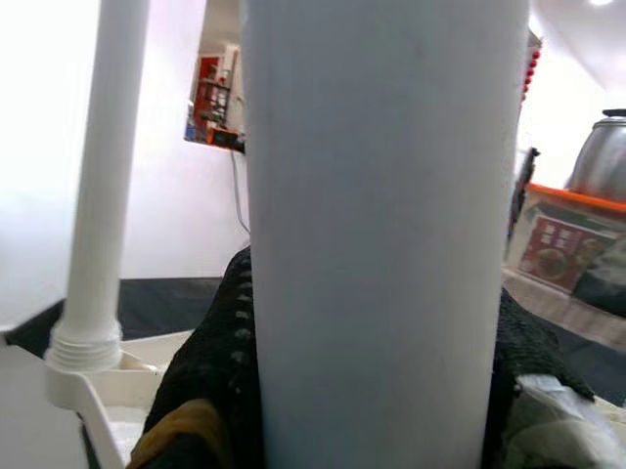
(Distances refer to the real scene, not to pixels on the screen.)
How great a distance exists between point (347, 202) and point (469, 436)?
3.9cm

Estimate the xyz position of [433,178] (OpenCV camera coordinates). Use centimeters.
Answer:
(1.6, -0.7, 5.1)

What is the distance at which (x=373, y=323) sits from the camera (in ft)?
0.169

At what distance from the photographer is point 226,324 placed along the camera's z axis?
6.4 centimetres

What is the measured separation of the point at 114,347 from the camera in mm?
386

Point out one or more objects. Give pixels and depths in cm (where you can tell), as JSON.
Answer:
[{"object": "metal pot", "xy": [599, 157]}, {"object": "leg", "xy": [380, 224], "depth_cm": 5.1}]

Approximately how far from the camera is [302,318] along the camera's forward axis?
5.3 cm

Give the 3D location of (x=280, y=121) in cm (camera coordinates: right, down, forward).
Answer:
(-0.4, -1.5, 5.4)

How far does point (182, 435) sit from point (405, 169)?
4.7 centimetres

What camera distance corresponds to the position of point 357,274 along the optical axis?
0.051 meters

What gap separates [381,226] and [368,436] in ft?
0.095

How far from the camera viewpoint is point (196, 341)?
6.4 centimetres

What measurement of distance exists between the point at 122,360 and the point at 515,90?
41.9 centimetres

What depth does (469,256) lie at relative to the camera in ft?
0.177

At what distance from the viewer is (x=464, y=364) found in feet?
0.178
